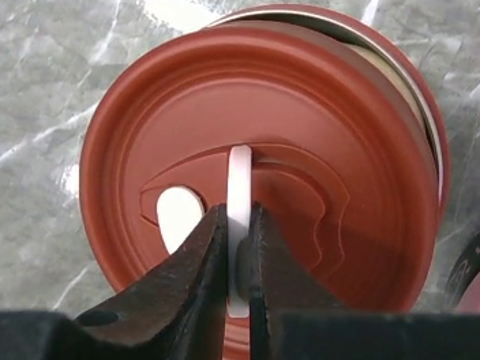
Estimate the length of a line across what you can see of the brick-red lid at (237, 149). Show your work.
True span ≈ 12.0 cm
Edge pixels: (85, 137), (448, 166)
Span in pixels = √((448 − 85)² + (166 − 137)²) = 364 px
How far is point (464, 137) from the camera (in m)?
0.240
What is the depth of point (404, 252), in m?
0.153
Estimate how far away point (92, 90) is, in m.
0.277
